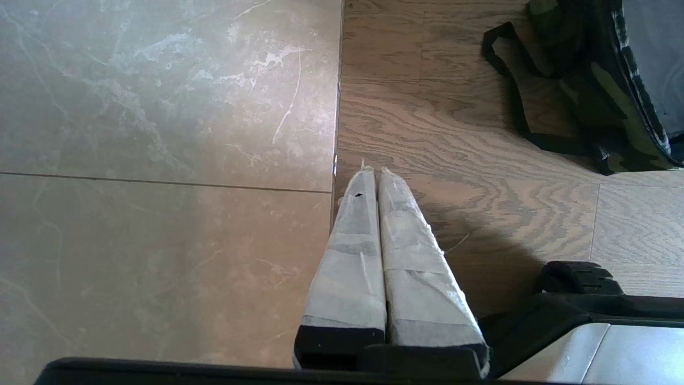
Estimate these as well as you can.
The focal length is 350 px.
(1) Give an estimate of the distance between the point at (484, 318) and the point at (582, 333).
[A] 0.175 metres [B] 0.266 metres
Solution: [B] 0.266 metres
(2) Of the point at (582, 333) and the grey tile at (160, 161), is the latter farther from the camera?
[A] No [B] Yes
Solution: [B] Yes
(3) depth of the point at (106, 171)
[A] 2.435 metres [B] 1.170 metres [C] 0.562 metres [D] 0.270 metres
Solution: [C] 0.562 metres
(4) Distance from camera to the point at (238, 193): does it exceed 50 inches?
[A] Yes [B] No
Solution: [B] No
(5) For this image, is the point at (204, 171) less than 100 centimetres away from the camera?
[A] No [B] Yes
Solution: [B] Yes
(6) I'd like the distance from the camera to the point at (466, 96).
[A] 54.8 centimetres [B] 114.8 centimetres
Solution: [A] 54.8 centimetres
